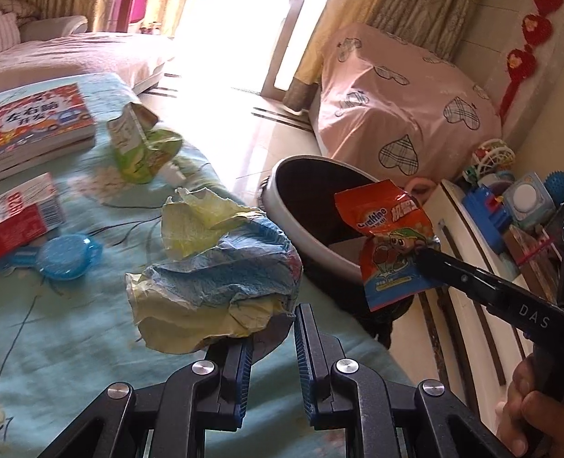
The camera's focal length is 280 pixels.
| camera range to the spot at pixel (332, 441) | 14.4 centimeters |
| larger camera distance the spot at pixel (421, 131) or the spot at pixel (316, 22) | the spot at pixel (316, 22) |
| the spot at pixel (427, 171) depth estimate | 121.5 centimeters |
